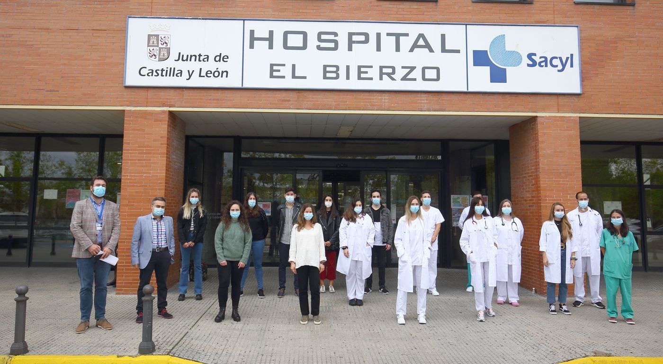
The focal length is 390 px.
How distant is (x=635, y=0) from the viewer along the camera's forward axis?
8.49 meters

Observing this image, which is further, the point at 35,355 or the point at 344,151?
the point at 344,151

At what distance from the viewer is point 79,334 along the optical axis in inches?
210

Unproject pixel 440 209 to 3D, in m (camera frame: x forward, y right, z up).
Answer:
(10.90, 3.05, -0.78)

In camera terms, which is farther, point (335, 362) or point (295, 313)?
point (295, 313)

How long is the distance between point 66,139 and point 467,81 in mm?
10596

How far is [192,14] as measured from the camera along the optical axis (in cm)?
809

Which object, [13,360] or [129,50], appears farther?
[129,50]

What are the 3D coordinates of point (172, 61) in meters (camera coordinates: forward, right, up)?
(7.91, -3.24, 2.46)

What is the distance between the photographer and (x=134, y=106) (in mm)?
7875

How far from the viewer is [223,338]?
5398mm

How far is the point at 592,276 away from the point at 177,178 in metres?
8.56

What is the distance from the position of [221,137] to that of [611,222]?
9.02m

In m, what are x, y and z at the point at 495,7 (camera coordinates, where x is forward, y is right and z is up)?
(8.32, 3.51, 3.74)

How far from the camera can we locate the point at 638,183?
1123cm

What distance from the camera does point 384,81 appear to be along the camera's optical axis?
26.4 ft

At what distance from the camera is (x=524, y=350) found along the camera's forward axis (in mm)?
5066

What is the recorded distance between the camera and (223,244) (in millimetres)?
6086

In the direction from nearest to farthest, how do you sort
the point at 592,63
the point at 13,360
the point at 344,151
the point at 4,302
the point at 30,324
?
the point at 13,360 < the point at 30,324 < the point at 4,302 < the point at 592,63 < the point at 344,151

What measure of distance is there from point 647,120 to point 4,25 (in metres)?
13.7

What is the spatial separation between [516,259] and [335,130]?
5077 millimetres

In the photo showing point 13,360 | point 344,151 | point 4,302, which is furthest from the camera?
point 344,151

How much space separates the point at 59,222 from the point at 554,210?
12.1 meters
